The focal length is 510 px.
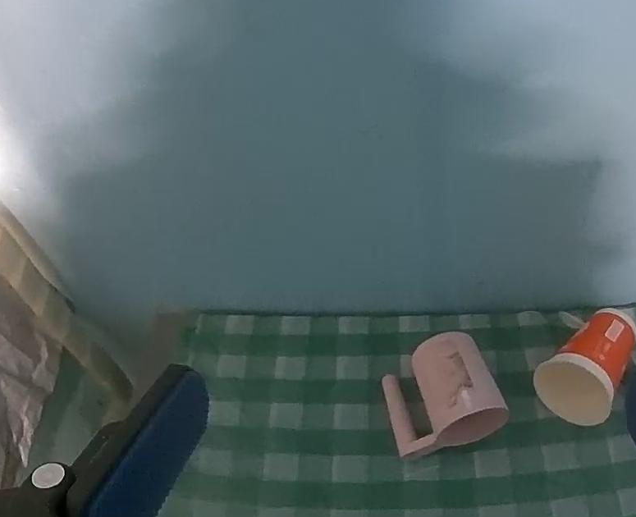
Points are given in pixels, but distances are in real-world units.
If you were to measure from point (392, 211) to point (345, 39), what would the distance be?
17.7 cm

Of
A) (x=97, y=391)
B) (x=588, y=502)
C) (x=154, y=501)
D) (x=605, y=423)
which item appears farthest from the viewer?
(x=97, y=391)

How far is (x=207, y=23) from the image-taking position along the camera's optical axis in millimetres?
355

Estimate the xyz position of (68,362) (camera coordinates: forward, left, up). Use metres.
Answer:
(0.653, 0.364, -0.151)

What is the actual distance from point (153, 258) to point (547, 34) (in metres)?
0.472

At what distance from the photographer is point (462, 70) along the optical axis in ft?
1.162

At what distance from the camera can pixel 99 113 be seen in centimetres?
43.2

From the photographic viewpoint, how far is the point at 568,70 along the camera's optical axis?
1.101ft

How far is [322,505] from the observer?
44.7 centimetres

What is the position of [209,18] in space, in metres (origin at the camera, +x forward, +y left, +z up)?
(0.352, 0.090, 0.181)

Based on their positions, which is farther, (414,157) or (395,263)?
(395,263)

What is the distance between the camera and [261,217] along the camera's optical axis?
0.500 meters

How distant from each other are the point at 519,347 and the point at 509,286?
7.0 cm

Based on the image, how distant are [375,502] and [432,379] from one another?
0.133 metres

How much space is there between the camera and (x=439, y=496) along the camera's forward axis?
431 millimetres

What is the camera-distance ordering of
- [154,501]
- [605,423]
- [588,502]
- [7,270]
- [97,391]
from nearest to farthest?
[154,501]
[588,502]
[605,423]
[7,270]
[97,391]

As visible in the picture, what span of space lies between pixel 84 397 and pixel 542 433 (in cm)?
63.3

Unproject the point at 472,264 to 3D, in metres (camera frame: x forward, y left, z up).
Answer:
(0.511, -0.161, -0.007)

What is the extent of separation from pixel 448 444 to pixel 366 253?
210 mm

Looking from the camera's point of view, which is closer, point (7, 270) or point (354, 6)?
point (354, 6)

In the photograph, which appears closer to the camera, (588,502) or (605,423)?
(588,502)

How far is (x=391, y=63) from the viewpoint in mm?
359

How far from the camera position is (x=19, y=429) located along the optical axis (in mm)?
549
